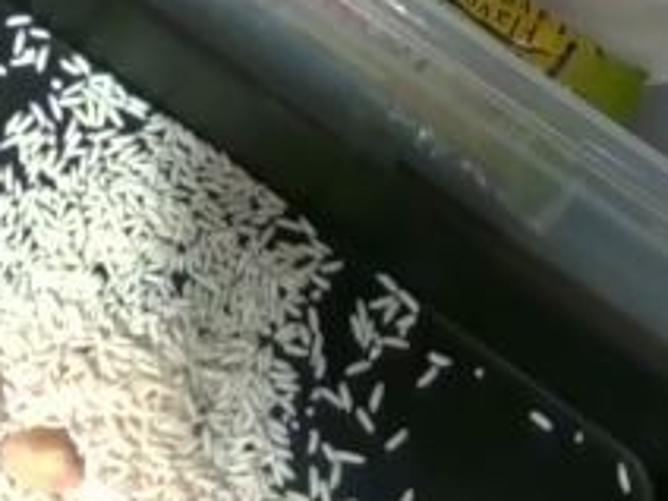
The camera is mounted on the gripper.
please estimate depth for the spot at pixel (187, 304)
around 9.5 inches
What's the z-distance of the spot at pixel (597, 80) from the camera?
around 9.1 inches
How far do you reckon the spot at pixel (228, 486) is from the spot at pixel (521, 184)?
around 3.7 inches
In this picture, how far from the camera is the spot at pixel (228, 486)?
around 9.4 inches
